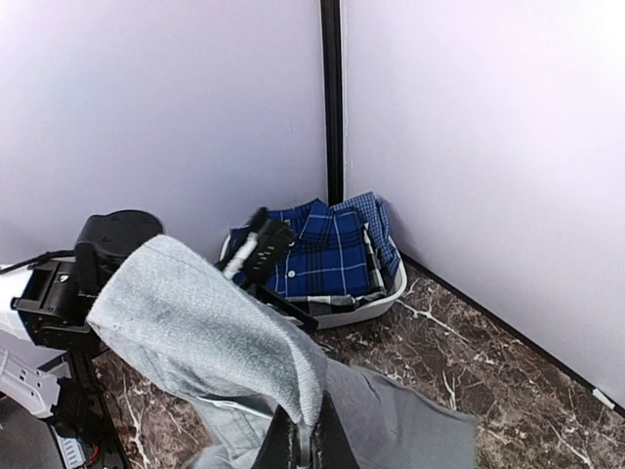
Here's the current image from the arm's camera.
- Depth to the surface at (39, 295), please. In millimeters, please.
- The surface at (39, 295) sits about 221 millimetres away.
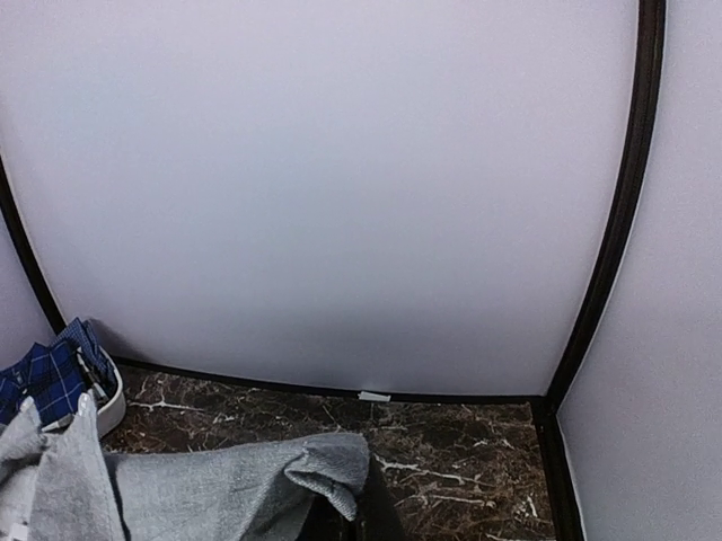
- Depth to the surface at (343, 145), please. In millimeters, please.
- The surface at (343, 145) sits about 517 millimetres away.
